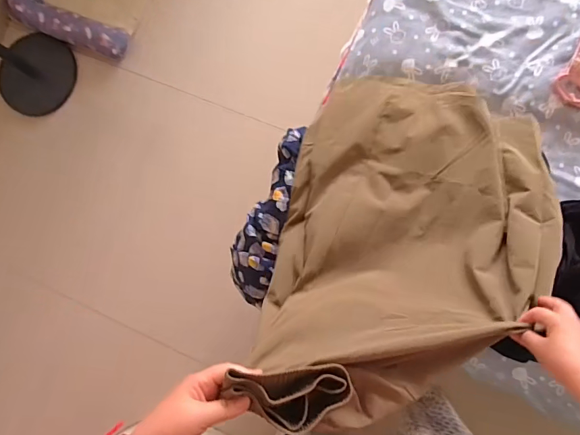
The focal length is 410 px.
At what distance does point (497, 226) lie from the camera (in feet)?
2.18

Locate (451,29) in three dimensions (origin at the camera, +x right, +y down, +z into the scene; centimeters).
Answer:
(31.3, -36.1, 81.2)

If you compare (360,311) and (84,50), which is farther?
(84,50)

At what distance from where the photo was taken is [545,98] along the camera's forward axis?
767 mm

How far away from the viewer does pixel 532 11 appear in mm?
797

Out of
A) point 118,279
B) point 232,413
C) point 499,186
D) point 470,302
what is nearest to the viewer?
point 232,413

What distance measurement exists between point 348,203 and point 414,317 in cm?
22.9

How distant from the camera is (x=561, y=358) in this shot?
445mm

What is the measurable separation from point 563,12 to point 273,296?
753mm

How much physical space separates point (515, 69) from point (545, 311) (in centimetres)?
49.2

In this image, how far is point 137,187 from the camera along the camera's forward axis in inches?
61.85

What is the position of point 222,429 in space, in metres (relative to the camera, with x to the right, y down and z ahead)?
(-0.187, 0.590, 1.092)

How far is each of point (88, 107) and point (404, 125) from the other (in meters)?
1.15

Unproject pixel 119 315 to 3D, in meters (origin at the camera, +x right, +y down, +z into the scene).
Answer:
(-0.733, 0.427, 1.747)

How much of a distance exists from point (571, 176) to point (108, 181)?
1451mm

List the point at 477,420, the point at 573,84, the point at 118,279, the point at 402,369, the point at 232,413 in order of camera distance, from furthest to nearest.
1. the point at 118,279
2. the point at 477,420
3. the point at 573,84
4. the point at 402,369
5. the point at 232,413

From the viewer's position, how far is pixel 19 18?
1421mm

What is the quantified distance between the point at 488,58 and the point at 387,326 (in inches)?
21.75

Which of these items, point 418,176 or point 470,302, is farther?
point 418,176

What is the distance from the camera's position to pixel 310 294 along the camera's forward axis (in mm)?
651

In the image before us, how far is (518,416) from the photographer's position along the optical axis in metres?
1.20

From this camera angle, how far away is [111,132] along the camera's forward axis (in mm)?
1488

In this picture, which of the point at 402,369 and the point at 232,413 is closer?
the point at 232,413
